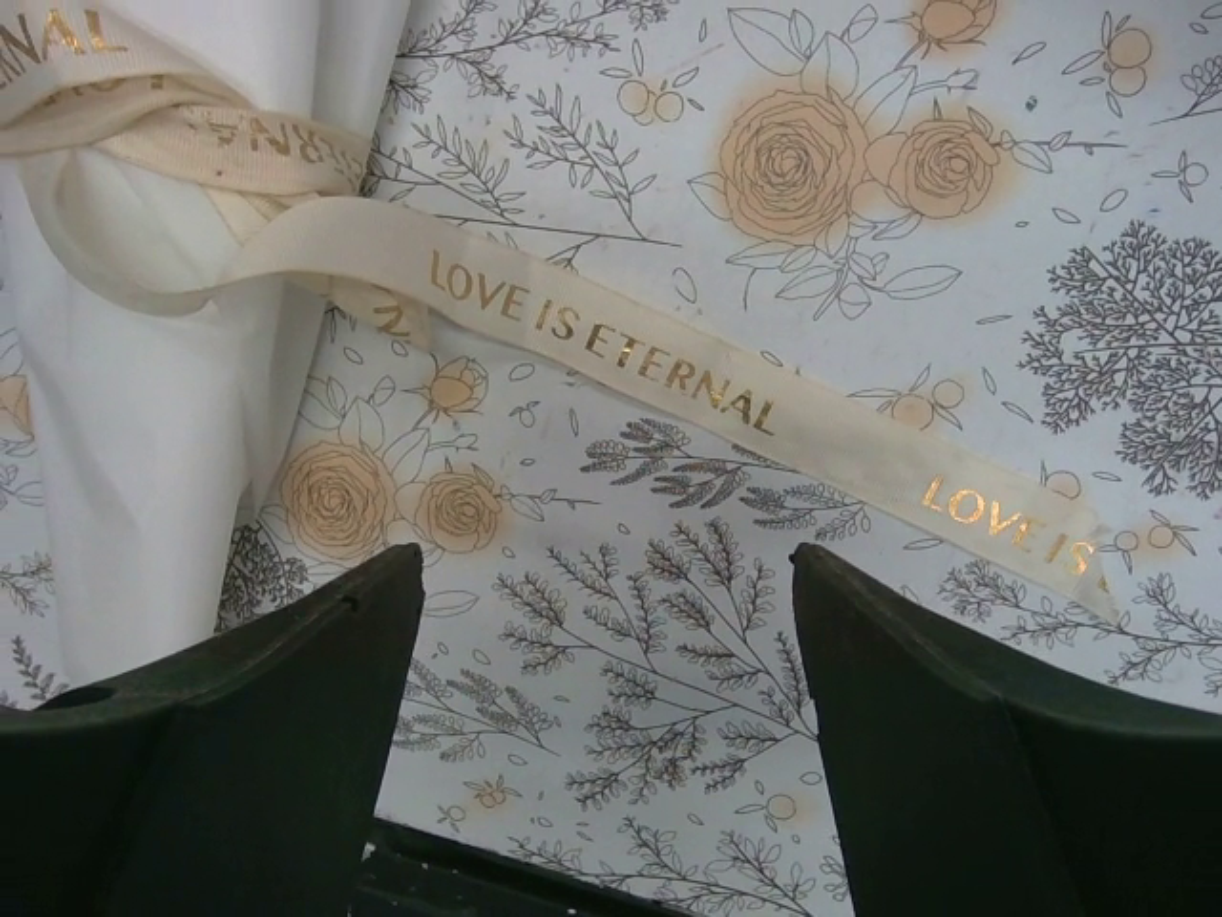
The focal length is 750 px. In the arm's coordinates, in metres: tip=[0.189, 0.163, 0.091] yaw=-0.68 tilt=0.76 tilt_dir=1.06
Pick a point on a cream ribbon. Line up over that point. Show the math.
Cream ribbon: at (96, 85)
Going straight down, the gripper lands at: (649, 496)
Gap right in the picture: about -0.114 m
Gap up in the picture: about 0.100 m
Picture right, in the arm's axes = (cos(yaw), sin(yaw)) = (cos(-0.68), sin(-0.68)) = (0.778, -0.629)
Picture up, in the arm's axes = (-sin(yaw), cos(yaw)) = (0.629, 0.778)
Move = gap right * picture right + gap up * picture up = -0.114 * (0.778, -0.629) + 0.100 * (0.629, 0.778) = (-0.026, 0.150) m
Target = tip + move = (0.189, 0.163) + (-0.026, 0.150) = (0.163, 0.313) m
Length of the move = sqrt((-0.026)^2 + 0.150^2) = 0.152 m
Lined up before the move (within 0.02 m)? 0.152 >= 0.02, so no
